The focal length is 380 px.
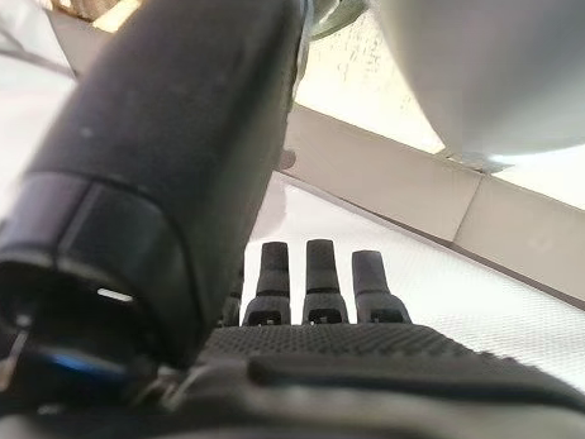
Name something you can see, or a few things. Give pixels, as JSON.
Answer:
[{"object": "palm", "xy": [402, 353]}]

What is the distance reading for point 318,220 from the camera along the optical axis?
27.8 centimetres

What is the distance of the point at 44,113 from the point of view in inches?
13.21

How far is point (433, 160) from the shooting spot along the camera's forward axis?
0.40 metres

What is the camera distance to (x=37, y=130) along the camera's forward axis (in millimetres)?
321

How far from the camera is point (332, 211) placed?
28.9cm
